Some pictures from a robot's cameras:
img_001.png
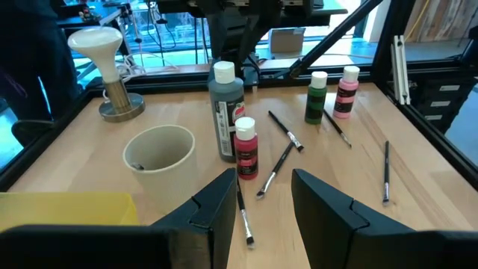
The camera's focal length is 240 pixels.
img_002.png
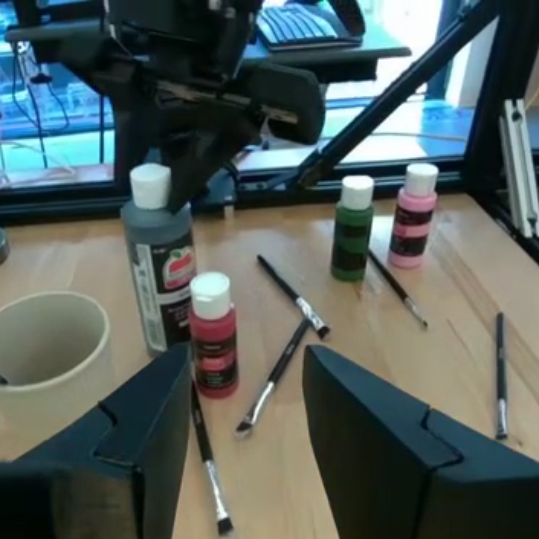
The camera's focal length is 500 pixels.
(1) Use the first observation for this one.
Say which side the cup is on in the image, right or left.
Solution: left
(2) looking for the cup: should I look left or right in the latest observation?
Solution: left
